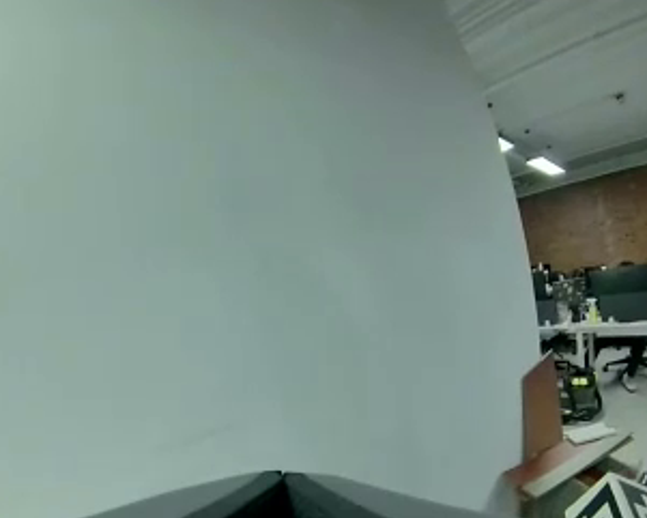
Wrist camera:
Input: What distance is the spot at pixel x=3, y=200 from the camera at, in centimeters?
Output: I'd say 34.2 centimeters.
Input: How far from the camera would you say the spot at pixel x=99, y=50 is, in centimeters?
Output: The spot at pixel x=99, y=50 sits about 47.3 centimeters away.
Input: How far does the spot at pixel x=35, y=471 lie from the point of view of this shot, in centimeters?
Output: 28.2 centimeters, roughly.
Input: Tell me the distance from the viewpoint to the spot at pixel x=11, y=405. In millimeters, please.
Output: That's 290 millimeters.
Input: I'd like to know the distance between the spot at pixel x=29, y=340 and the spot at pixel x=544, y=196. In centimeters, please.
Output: The distance is about 682.9 centimeters.
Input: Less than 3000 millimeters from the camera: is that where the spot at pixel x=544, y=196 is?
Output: No
